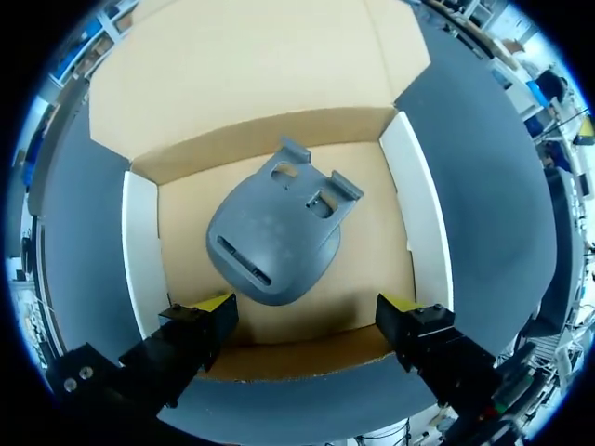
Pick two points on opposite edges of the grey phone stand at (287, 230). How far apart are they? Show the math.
Physical span: about 8.2 cm
Endpoints: (232, 191), (330, 262)
Span in the image = sqrt((330 - 232)^2 + (262 - 191)^2) = 121 px
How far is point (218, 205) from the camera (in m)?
0.135
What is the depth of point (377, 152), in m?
0.143
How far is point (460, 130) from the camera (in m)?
0.153
